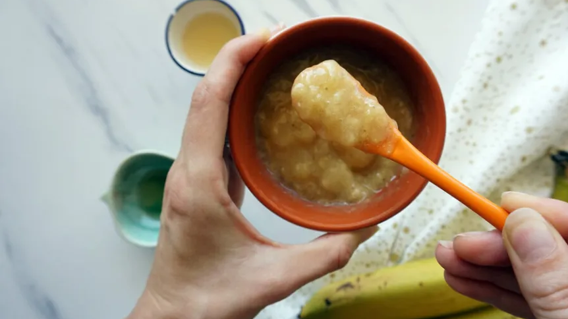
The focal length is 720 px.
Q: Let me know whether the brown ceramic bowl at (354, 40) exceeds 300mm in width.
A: no
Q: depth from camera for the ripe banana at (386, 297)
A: 47.8cm
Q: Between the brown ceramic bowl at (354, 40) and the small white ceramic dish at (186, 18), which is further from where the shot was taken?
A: the small white ceramic dish
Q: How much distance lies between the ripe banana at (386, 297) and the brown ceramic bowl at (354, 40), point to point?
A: 17.2cm
